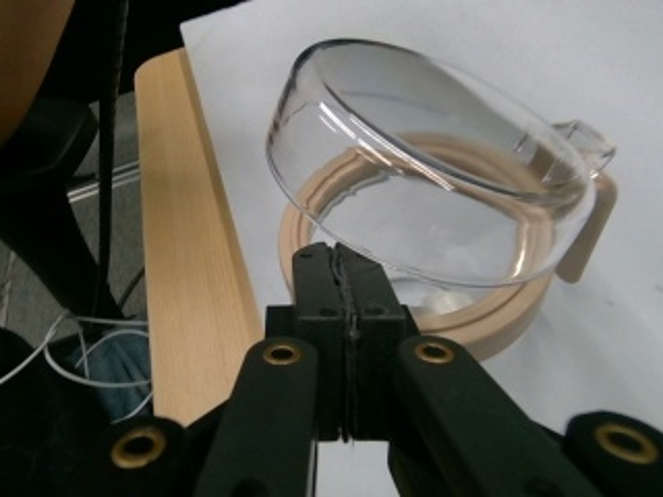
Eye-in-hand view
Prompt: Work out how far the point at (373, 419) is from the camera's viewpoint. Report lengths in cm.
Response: 7.8 cm

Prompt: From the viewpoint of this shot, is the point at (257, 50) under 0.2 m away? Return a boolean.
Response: false

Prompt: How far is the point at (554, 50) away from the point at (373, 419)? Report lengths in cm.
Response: 32.4 cm

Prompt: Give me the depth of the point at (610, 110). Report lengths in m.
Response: 0.278 m

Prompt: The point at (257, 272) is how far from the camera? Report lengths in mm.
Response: 245 mm

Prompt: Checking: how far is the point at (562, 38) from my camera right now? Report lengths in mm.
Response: 324 mm

